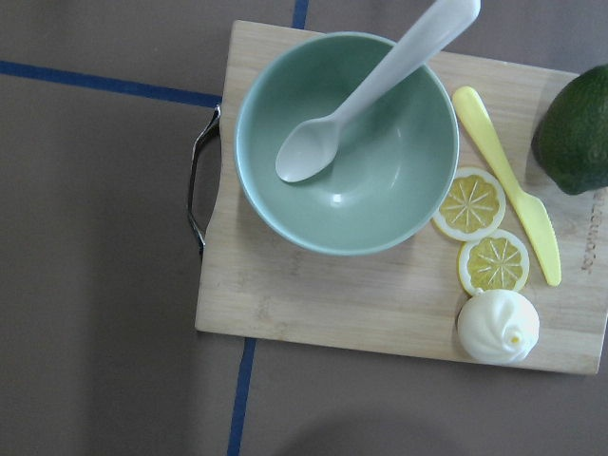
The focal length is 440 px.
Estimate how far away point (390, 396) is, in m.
0.360
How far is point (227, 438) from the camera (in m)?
0.356
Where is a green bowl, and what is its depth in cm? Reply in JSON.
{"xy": [385, 184], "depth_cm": 31.1}
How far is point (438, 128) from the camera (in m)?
0.281
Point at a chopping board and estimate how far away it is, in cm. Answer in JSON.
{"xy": [393, 301], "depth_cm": 34.9}
